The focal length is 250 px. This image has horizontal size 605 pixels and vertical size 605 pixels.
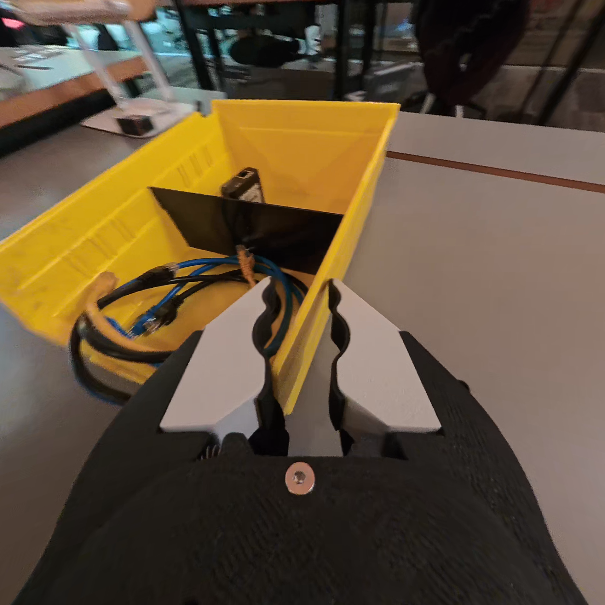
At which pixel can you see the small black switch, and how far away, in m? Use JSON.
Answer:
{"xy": [244, 188], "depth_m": 0.260}

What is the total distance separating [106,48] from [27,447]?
324.3 cm

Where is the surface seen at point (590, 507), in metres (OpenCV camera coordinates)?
(0.164, 0.117, 0.145)

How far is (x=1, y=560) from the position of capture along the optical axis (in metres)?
0.15

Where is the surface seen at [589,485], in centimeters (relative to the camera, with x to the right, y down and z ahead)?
(17.1, 10.9, 15.1)

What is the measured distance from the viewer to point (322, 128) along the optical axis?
264 millimetres

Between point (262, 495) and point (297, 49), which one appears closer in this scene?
point (262, 495)

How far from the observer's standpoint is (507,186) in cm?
32.5

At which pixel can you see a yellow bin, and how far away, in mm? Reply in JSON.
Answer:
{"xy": [130, 213], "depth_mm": 222}

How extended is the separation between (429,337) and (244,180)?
9.18 inches

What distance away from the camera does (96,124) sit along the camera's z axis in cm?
54.8

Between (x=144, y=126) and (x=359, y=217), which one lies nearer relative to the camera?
(x=359, y=217)

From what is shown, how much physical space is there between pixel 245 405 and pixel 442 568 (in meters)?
0.05

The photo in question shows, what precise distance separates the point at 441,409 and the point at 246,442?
0.05 metres

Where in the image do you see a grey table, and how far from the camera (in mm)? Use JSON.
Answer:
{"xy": [474, 262], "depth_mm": 257}

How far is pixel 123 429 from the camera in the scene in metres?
0.06

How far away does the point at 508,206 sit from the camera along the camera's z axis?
0.991 feet

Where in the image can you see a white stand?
[137, 108]

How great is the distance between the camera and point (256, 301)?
0.11m

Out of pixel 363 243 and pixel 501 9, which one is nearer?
pixel 363 243

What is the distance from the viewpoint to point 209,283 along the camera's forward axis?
0.802 ft
